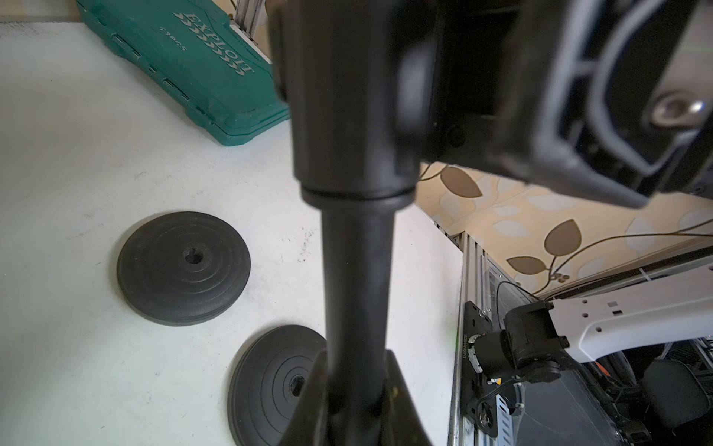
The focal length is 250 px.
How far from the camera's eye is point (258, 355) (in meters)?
0.241

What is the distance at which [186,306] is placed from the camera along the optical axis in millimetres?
225

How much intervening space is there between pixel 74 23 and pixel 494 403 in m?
0.773

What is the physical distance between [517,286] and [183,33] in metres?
0.857

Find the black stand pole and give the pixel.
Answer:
[357, 270]

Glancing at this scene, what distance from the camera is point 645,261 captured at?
543 millimetres

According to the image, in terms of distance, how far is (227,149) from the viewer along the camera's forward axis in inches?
14.03

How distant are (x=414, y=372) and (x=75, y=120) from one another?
0.493 metres

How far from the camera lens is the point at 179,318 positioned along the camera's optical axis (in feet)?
0.729

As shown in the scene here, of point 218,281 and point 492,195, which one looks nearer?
point 218,281

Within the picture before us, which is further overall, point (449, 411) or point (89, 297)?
point (449, 411)

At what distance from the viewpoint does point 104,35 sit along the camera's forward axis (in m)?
0.316

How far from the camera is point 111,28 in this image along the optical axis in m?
0.306

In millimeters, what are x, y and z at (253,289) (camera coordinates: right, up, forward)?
(-116, -71, 283)

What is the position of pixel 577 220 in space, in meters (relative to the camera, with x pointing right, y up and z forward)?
(0.496, 0.004, 0.554)

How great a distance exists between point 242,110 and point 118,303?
24.5 centimetres

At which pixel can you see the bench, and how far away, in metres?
(77,155), 0.249 metres

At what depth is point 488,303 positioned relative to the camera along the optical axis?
0.545m

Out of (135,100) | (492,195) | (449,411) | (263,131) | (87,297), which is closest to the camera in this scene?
(87,297)
